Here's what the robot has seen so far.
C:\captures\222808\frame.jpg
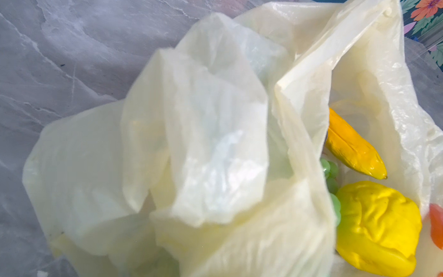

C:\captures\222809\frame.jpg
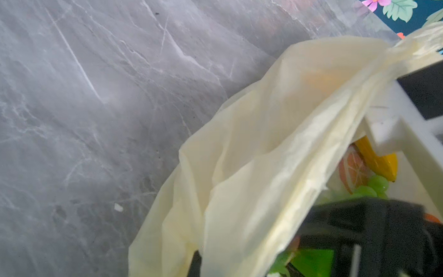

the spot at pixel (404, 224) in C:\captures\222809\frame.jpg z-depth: 6.8 centimeters.
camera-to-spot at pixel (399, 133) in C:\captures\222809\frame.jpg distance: 10.9 centimeters.
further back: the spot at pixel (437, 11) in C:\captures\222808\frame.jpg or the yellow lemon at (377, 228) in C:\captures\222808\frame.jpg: The spot at pixel (437, 11) in C:\captures\222808\frame.jpg.
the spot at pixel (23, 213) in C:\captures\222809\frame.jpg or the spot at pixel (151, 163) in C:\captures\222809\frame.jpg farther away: The spot at pixel (151, 163) in C:\captures\222809\frame.jpg.
